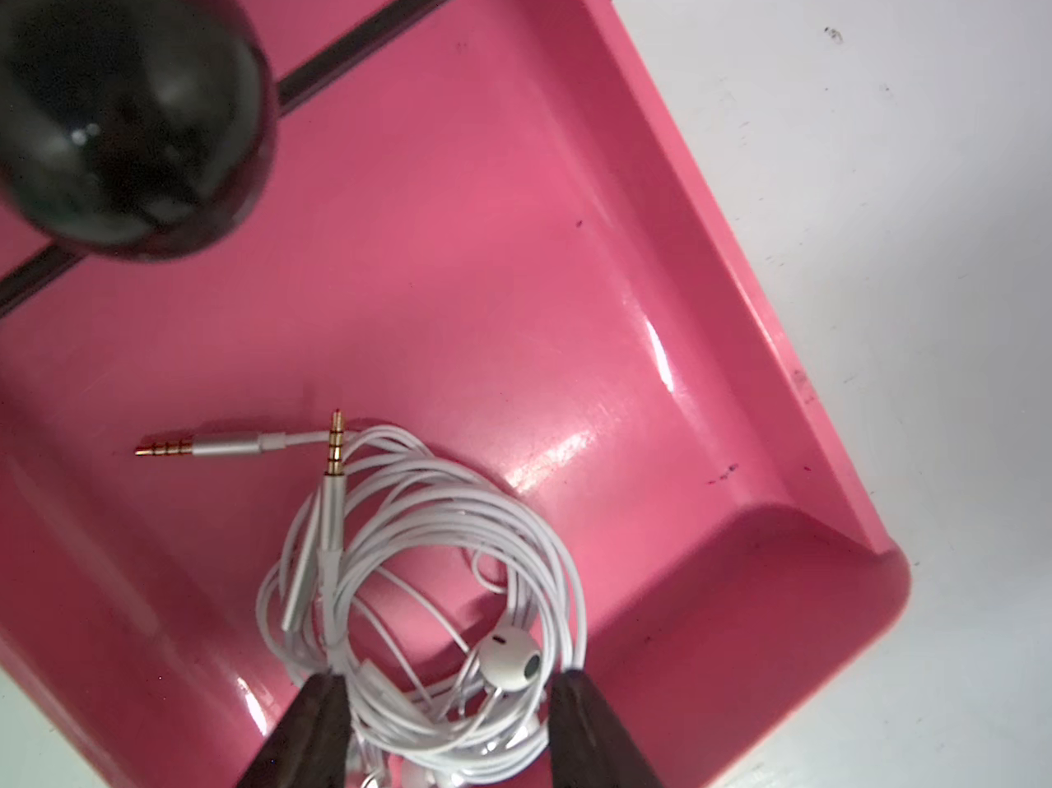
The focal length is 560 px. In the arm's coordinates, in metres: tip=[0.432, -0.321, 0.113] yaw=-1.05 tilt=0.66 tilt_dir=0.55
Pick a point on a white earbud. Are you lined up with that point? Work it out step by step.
White earbud: at (507, 652)
Spot straight below the gripper: (455, 629)
Gap right in the picture ~ 0.013 m
Gap up in the picture ~ -0.005 m
Picture right, in the arm's axes = (cos(yaw), sin(yaw)) = (cos(-1.05), sin(-1.05)) = (0.498, -0.867)
Picture up, in the arm's axes = (-sin(yaw), cos(yaw)) = (0.867, 0.498)
Move = gap right * picture right + gap up * picture up = 0.013 * (0.498, -0.867) + (-0.005) * (0.867, 0.498) = (0.002, -0.014) m
New position = tip + move = (0.432, -0.321) + (0.002, -0.014) = (0.434, -0.335) m
Distance to move = sqrt(0.002**2 + (-0.014)**2) = 0.014 m
Lined up (within 0.02 m)? 0.014 < 0.02, so yes
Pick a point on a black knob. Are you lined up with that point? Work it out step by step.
Black knob: at (112, 94)
Spot straight below the gripper: (455, 629)
Gap right in the picture ~ -0.037 m
Gap up in the picture ~ 0.072 m
Picture right, in the arm's axes = (cos(yaw), sin(yaw)) = (cos(-1.05), sin(-1.05)) = (0.498, -0.867)
Picture up, in the arm's axes = (-sin(yaw), cos(yaw)) = (0.867, 0.498)
Move = gap right * picture right + gap up * picture up = -0.037 * (0.498, -0.867) + 0.072 * (0.867, 0.498) = (0.044, 0.068) m
New position = tip + move = (0.432, -0.321) + (0.044, 0.068) = (0.476, -0.253) m
Distance to move = sqrt(0.044**2 + 0.068**2) = 0.081 m
Lined up (within 0.02 m)? 0.081 >= 0.02, so no
